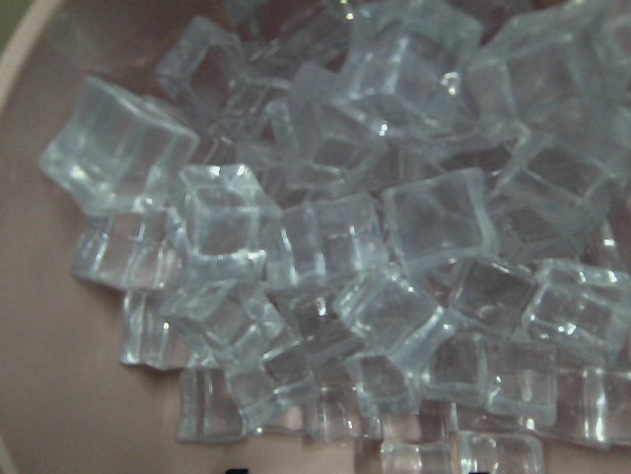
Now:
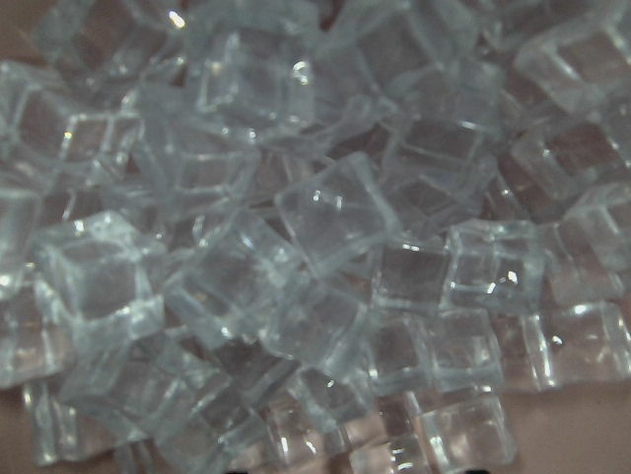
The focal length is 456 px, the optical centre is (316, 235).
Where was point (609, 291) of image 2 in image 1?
out of view
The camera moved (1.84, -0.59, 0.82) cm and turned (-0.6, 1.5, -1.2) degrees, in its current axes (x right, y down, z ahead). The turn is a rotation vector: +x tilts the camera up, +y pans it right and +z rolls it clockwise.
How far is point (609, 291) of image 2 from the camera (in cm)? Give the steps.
Same point in image 1: out of view, so can't triangulate
Estimated depth: about 13.5 cm
